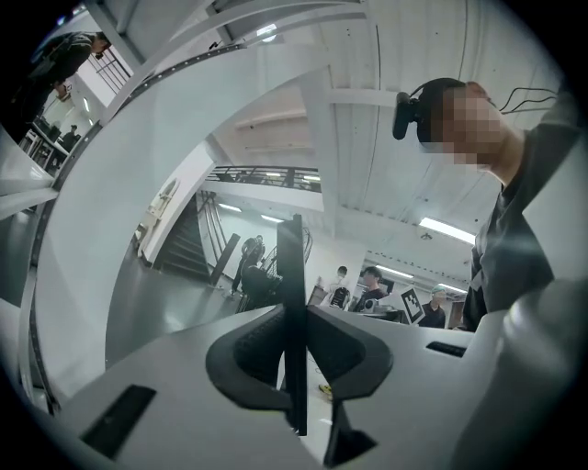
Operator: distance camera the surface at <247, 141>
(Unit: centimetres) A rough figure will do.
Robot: 548
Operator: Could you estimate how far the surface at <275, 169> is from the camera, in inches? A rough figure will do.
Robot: 163
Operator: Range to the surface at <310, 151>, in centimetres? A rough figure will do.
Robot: 486
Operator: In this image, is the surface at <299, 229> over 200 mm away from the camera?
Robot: no
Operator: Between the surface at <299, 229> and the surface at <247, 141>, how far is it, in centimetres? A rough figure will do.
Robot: 718
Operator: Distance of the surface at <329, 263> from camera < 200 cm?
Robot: no
